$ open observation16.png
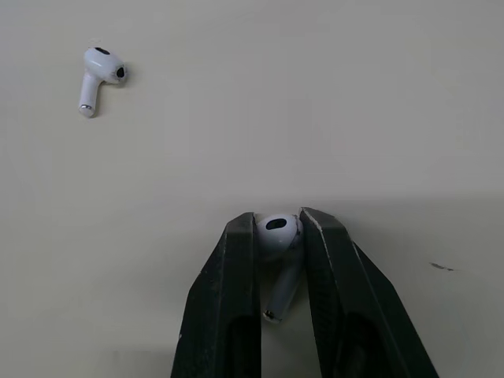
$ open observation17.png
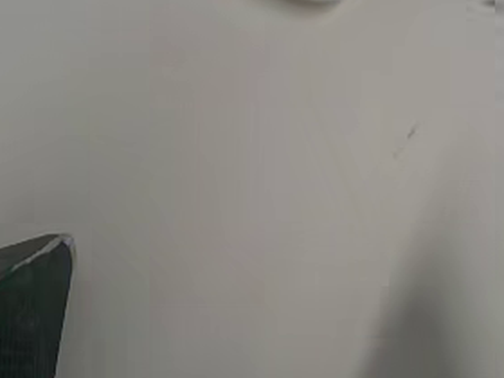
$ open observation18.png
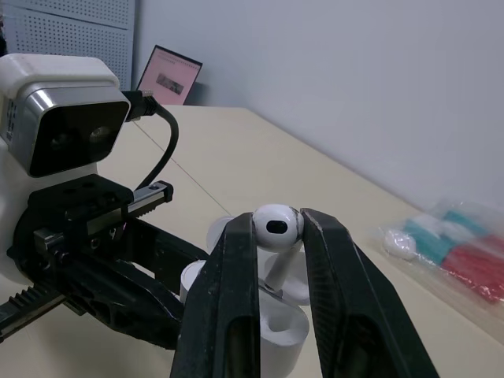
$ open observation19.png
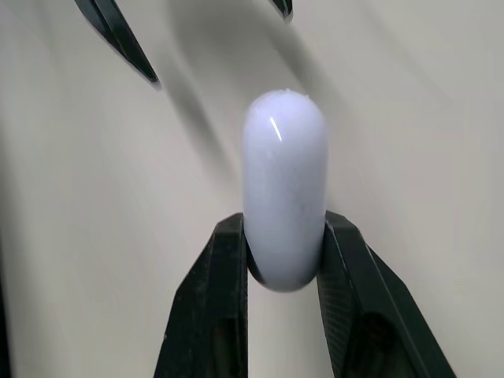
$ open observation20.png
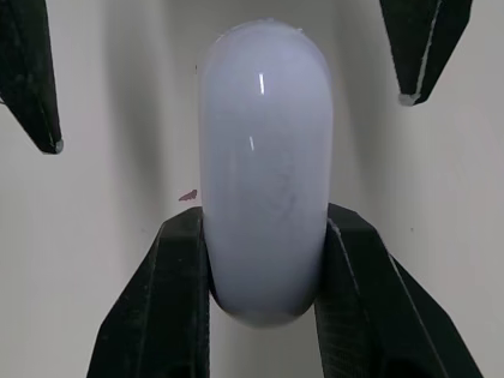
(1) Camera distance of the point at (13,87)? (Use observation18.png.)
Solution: 11.1 cm from the camera.
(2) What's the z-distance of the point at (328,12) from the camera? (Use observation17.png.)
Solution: Close to 16.0 cm.
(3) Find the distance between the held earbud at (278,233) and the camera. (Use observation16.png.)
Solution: Depth: 8.8 cm.
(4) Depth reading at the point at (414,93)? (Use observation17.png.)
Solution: I'd say 16.0 cm.
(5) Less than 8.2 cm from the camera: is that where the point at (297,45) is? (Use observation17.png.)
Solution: No.
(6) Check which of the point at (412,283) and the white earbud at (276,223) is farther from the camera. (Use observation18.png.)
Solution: The point at (412,283) sits farther back.
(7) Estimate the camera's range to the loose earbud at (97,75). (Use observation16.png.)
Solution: It's 13.8 cm away.
